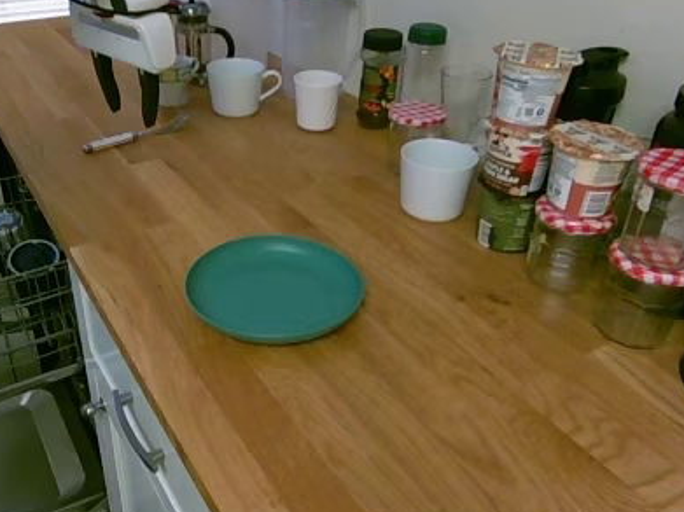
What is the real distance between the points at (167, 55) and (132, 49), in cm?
5.3
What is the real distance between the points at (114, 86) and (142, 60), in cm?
13.5
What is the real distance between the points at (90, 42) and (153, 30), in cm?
15.6
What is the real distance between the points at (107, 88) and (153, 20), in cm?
18.3
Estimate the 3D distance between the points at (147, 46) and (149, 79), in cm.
7.1
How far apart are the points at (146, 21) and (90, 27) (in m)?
0.139
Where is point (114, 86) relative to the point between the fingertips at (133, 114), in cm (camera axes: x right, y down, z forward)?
-3.0, -4.3, 0.2
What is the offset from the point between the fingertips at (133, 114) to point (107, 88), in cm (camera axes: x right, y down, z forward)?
-4.0, -3.9, -0.2
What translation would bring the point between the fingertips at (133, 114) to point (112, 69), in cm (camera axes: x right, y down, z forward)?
-2.9, -6.6, -1.3
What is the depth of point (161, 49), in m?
0.889
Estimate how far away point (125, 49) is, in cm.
92.5
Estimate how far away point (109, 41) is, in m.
0.944
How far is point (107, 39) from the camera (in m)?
0.945
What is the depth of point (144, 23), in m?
0.864
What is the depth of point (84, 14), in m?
0.962
